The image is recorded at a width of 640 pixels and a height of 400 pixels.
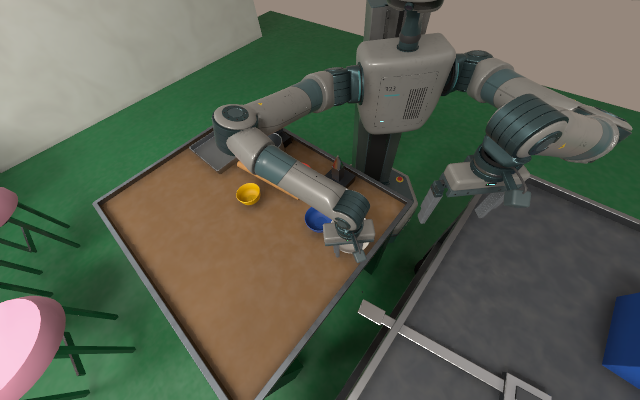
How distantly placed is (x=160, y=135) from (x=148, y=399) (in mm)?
2270

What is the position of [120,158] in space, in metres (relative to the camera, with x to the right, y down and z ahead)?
(-1.992, -0.414, 2.280)

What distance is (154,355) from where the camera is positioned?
132.5 cm

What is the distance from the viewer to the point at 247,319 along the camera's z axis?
68.1 cm

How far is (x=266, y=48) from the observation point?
3.354 metres

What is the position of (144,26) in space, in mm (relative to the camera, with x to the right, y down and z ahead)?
(-1941, -1919, 2524)

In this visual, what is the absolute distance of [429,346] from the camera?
519 millimetres

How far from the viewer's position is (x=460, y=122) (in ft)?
7.193

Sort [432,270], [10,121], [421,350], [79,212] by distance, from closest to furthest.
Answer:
[421,350] < [432,270] < [79,212] < [10,121]

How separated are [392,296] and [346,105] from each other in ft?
6.377

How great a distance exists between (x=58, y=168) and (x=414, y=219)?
337.5 centimetres

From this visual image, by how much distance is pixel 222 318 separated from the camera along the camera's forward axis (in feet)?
2.255

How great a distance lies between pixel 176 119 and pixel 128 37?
38.53 inches

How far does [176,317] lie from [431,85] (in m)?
1.105

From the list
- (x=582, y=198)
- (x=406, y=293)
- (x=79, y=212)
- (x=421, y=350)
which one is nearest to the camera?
(x=421, y=350)

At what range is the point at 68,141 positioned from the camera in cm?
249.5

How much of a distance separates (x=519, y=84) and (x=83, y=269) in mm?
2612

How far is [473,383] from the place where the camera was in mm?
488

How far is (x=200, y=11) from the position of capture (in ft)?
9.291

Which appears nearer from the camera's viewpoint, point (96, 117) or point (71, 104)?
point (71, 104)

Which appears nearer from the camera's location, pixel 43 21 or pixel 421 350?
pixel 421 350

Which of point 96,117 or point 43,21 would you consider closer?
point 43,21

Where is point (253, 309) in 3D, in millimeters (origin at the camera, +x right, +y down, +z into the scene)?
(-202, 333, 694)
